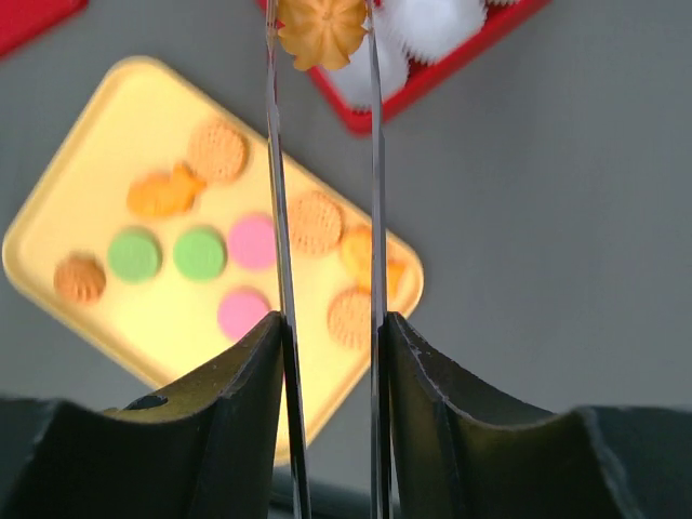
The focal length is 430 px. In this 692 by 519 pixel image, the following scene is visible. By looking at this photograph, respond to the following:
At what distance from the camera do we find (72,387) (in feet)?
1.229

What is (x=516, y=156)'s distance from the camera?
1.106 feet

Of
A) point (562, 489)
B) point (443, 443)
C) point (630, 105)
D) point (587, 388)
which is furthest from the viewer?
point (587, 388)

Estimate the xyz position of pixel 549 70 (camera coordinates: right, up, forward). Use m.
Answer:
(0.160, 0.151, 0.329)

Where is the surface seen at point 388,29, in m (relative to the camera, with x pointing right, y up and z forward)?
(0.031, 0.168, 0.302)

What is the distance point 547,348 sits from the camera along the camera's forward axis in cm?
35.3

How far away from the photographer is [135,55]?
0.342 metres

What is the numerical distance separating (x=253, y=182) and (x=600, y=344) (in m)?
0.318

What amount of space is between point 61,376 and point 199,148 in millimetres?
240

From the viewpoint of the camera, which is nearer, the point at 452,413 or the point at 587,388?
the point at 452,413

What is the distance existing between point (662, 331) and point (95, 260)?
479 millimetres

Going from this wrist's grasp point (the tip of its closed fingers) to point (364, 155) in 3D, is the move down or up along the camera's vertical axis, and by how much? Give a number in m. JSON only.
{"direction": "up", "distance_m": 0.107}

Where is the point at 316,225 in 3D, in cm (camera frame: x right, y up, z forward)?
(-2.3, 3.0, 33.7)

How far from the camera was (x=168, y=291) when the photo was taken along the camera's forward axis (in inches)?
14.13

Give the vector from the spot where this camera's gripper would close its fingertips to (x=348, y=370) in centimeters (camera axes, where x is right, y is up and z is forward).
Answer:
(0.6, -7.0, 20.9)

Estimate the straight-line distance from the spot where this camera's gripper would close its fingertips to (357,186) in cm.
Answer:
21.3

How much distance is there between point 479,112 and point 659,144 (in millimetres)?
144

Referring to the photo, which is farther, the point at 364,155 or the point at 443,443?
the point at 364,155

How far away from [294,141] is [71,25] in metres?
0.206

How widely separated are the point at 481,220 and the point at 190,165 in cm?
23.8

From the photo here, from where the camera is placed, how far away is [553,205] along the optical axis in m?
0.340

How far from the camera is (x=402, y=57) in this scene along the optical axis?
303 mm

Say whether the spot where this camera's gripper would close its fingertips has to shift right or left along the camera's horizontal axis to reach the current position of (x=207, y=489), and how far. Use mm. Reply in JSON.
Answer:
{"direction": "left", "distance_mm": 17}

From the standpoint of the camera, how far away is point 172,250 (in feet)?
1.161

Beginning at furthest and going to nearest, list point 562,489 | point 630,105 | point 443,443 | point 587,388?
point 587,388 → point 630,105 → point 443,443 → point 562,489

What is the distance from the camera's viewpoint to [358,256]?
0.333m

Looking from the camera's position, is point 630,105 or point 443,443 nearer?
point 443,443
